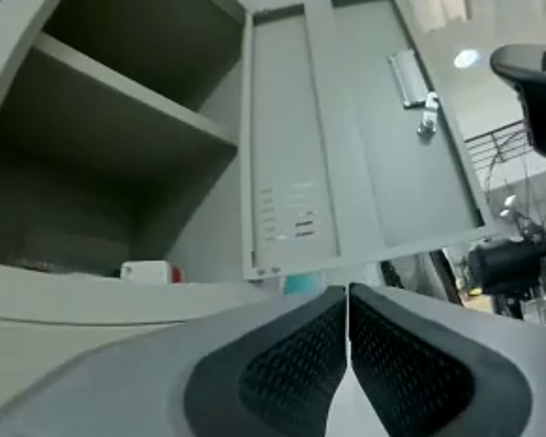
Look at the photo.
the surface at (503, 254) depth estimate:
26.5 inches
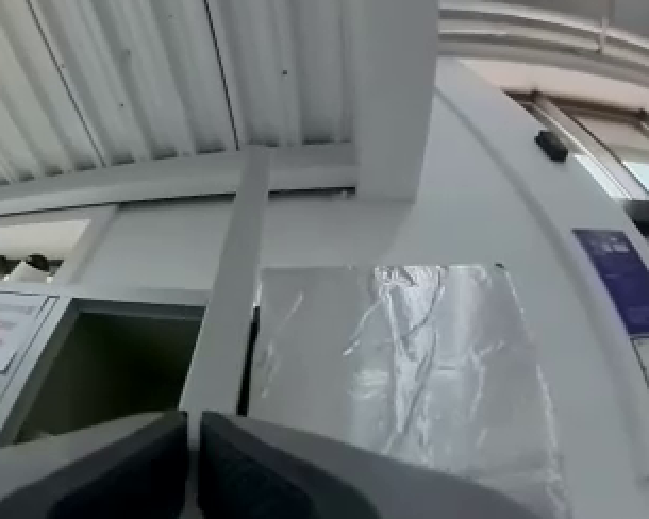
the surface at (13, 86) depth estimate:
36.6 inches
